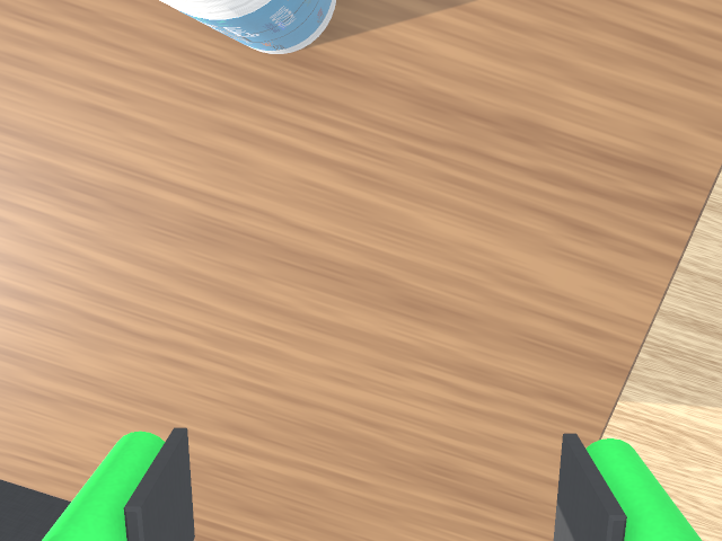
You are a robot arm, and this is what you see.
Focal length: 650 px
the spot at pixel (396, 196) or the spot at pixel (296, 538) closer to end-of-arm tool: The spot at pixel (396, 196)
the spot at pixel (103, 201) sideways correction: Left: 5.0 inches
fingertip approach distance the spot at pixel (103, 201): 7.7 inches
